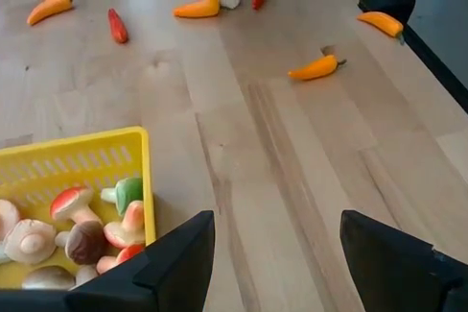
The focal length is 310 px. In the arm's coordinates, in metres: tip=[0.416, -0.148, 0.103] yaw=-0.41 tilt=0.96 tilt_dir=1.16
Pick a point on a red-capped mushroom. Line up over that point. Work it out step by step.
Red-capped mushroom: pixel (124, 231)
Spot straight below the gripper: (268, 301)
Error right in the picture: about -0.090 m
Error up in the picture: about 0.036 m
Picture right, in the arm's axes = (cos(yaw), sin(yaw)) = (cos(-0.41), sin(-0.41)) = (0.917, -0.399)
Picture up, in the arm's axes = (-sin(yaw), cos(yaw)) = (0.399, 0.917)
Move = error right * picture right + error up * picture up = -0.090 * (0.917, -0.399) + 0.036 * (0.399, 0.917) = (-0.068, 0.069) m
Goal = tip + move = (0.416, -0.148) + (-0.068, 0.069) = (0.348, -0.079) m
Distance to move = sqrt((-0.068)^2 + 0.069^2) = 0.097 m
Lined up already (within 0.02 m)? 0.097 >= 0.02, so no
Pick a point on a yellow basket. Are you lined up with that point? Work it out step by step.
Yellow basket: pixel (21, 174)
Spot straight below the gripper: (268, 301)
Error right in the picture: about -0.158 m
Error up in the picture: about 0.069 m
Picture right, in the arm's axes = (cos(yaw), sin(yaw)) = (cos(-0.41), sin(-0.41)) = (0.917, -0.399)
Picture up, in the arm's axes = (-sin(yaw), cos(yaw)) = (0.399, 0.917)
Move = error right * picture right + error up * picture up = -0.158 * (0.917, -0.399) + 0.069 * (0.399, 0.917) = (-0.117, 0.126) m
Goal = tip + move = (0.416, -0.148) + (-0.117, 0.126) = (0.299, -0.022) m
Distance to move = sqrt((-0.117)^2 + 0.126^2) = 0.172 m
Lined up (within 0.02 m)? 0.172 >= 0.02, so no
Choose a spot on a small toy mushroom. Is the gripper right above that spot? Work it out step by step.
Small toy mushroom: pixel (82, 241)
Spot straight below the gripper: (268, 301)
Error right in the picture: about -0.113 m
Error up in the picture: about 0.029 m
Picture right, in the arm's axes = (cos(yaw), sin(yaw)) = (cos(-0.41), sin(-0.41)) = (0.917, -0.399)
Picture up, in the arm's axes = (-sin(yaw), cos(yaw)) = (0.399, 0.917)
Move = error right * picture right + error up * picture up = -0.113 * (0.917, -0.399) + 0.029 * (0.399, 0.917) = (-0.092, 0.072) m
Goal = tip + move = (0.416, -0.148) + (-0.092, 0.072) = (0.324, -0.076) m
Distance to move = sqrt((-0.092)^2 + 0.072^2) = 0.117 m
Lined up (within 0.02 m)? 0.117 >= 0.02, so no
